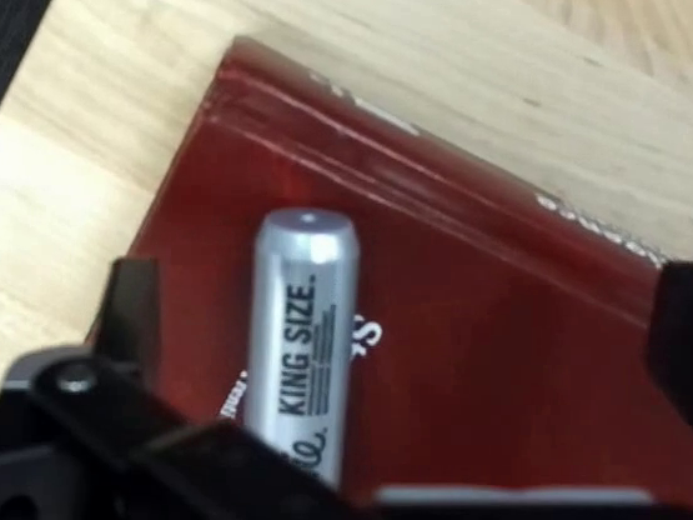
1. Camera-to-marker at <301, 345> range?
About 0.185m
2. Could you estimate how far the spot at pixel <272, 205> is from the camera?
About 0.190m
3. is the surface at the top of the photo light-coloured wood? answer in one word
yes
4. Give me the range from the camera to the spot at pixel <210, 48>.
About 0.216m
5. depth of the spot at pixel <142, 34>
About 0.214m
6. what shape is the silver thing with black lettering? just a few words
a cylinder with a tapered end
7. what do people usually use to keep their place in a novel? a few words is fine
a bookmark
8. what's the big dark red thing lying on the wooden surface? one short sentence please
it's a hardcover book.
